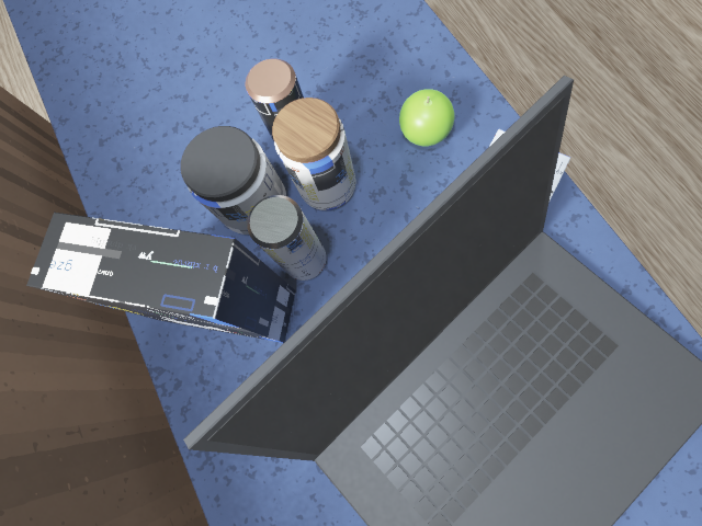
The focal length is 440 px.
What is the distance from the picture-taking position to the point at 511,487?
1.398 feet

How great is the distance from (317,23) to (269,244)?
396 millimetres

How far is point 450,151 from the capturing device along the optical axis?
54.3cm

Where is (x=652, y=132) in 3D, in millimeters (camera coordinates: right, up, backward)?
(981, 427, -1420)

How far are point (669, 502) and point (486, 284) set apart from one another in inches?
10.48

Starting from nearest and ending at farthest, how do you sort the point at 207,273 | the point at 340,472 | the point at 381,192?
the point at 207,273 → the point at 340,472 → the point at 381,192

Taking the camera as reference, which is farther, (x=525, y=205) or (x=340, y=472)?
(x=340, y=472)

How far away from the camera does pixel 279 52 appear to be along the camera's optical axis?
2.016ft

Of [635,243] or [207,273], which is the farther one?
[635,243]

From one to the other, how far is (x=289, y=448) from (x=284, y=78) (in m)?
0.35

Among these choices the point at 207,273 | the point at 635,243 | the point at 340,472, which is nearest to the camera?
the point at 207,273

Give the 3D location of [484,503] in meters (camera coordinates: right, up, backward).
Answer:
(0.130, -0.235, -0.425)

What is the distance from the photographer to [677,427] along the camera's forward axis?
0.42m

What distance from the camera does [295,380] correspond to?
1.004 ft

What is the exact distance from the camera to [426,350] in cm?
47.0

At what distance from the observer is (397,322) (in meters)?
0.37

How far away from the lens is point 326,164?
43.4cm

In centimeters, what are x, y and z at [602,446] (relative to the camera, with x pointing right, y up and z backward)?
(24.6, -18.0, -42.6)

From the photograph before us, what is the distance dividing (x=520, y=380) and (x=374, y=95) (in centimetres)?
39.3

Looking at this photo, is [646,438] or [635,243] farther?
[635,243]

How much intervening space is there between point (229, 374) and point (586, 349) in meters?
0.39

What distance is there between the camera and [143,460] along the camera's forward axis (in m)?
0.79

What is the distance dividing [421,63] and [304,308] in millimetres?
361
